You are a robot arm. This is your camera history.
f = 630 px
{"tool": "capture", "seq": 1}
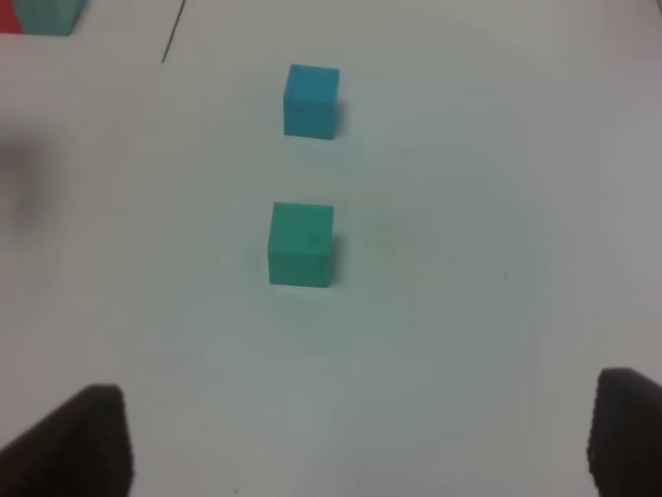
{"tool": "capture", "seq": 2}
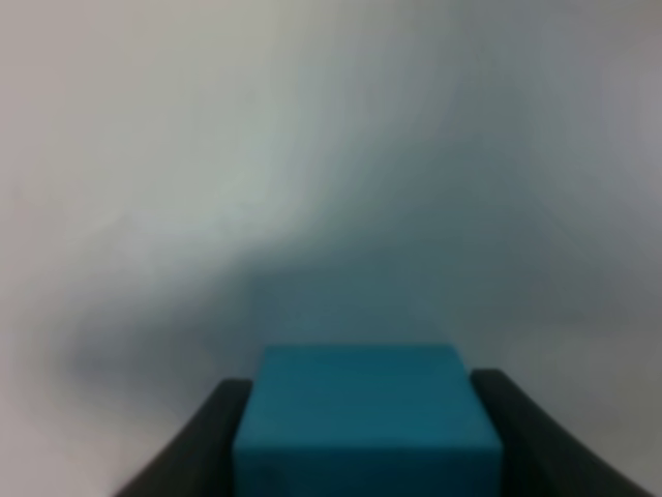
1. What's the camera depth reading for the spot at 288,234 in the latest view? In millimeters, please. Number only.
134
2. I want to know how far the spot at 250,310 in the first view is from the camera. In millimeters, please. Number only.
408
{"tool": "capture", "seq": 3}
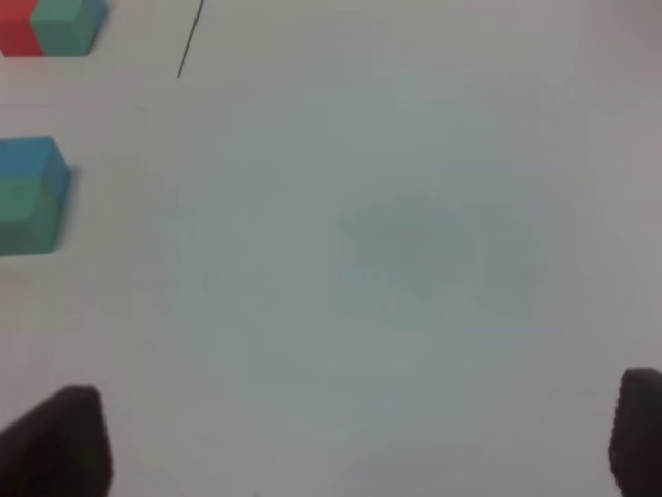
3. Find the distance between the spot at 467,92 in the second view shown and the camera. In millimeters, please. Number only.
126
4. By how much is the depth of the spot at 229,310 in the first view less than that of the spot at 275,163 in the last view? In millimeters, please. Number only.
93
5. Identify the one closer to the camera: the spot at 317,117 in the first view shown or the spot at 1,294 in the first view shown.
spot at 1,294 in the first view shown
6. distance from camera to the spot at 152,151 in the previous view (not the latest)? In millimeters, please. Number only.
131
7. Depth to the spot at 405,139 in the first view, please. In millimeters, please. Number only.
518
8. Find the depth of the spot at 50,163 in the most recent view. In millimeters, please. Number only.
452
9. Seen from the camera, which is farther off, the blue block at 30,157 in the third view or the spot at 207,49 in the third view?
spot at 207,49 in the third view
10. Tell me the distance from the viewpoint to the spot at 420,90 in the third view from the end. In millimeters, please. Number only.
558
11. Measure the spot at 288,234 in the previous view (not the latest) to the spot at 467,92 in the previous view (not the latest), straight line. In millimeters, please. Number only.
46
